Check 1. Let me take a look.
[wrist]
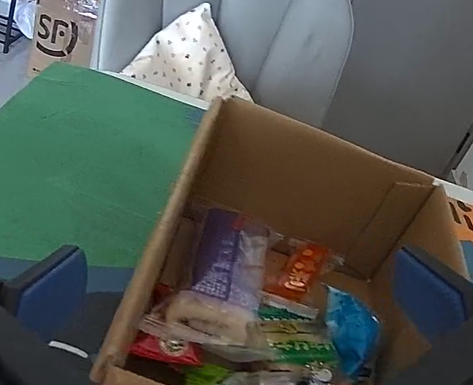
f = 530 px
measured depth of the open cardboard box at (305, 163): 32.8 centimeters.
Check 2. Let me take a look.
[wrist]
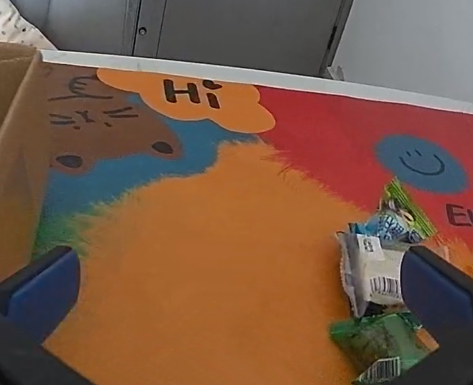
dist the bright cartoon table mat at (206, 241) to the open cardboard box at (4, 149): 15.8 centimeters.
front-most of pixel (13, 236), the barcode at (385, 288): Pixel (13, 236).
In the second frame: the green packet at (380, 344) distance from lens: 26.2 centimeters.
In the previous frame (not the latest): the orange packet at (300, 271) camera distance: 32.6 centimeters.
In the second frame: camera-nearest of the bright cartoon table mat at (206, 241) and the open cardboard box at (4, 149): The open cardboard box.
